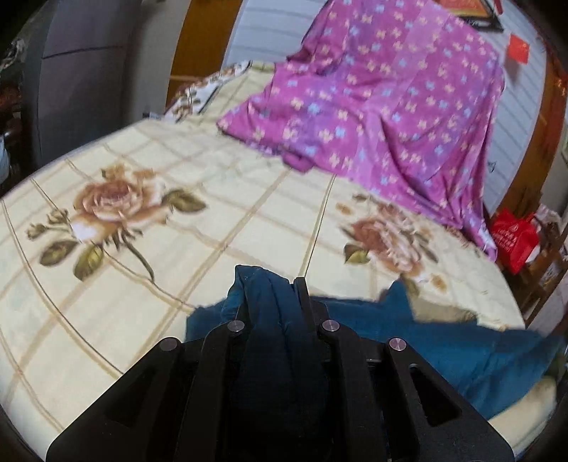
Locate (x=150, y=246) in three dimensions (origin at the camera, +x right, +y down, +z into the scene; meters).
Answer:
(-0.158, 0.017, 0.232)

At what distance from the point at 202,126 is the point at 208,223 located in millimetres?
484

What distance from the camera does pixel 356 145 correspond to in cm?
64.3

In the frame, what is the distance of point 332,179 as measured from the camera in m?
0.564

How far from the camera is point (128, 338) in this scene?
0.146 meters

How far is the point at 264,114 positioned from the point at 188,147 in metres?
0.250

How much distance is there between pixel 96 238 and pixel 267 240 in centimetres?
23.8

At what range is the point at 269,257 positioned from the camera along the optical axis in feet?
0.925

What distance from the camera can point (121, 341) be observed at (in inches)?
5.50

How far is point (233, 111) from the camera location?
0.612 metres

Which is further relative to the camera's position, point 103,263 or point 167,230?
point 167,230

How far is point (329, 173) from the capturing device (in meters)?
0.590

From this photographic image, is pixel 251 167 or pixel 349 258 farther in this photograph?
pixel 251 167

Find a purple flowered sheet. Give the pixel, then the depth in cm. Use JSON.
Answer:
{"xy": [383, 96], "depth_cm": 69.6}

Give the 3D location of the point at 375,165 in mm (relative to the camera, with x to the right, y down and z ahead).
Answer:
(349, -248, 728)

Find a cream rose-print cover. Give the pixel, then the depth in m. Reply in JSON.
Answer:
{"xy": [177, 227], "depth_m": 0.269}

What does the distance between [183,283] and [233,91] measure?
75.4 centimetres

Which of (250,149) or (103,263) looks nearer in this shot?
(103,263)

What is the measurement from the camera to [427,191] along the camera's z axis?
760mm

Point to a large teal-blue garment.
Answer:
[443,334]
